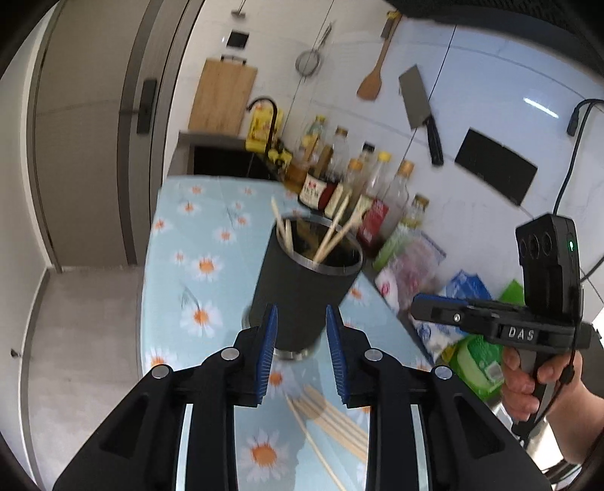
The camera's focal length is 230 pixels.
* **the black tap at (273, 122)-the daisy-print tablecloth at (189, 272) closer to camera:** the daisy-print tablecloth
* **the daisy-print tablecloth at (189, 272) to the black utensil cup at (302, 287) dist:** 23 cm
* **depth to the black utensil cup at (302, 287):** 22 cm
* **camera range to the point at (185, 115):** 85 cm
